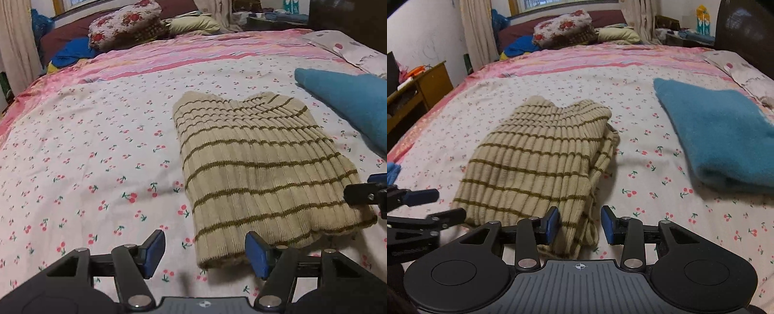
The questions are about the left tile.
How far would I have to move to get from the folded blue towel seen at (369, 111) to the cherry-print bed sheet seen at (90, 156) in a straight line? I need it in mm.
roughly 459 mm
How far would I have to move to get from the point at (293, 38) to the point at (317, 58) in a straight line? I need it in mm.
roughly 366 mm
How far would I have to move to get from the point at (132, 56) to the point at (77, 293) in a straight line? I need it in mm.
roughly 976 mm
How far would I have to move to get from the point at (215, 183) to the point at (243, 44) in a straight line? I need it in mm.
roughly 864 mm
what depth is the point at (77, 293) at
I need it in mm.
roughly 54 mm
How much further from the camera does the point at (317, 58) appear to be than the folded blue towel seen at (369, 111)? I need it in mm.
roughly 450 mm
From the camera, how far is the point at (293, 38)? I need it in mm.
roughly 989 mm
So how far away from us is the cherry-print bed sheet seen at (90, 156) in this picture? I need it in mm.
roughly 323 mm
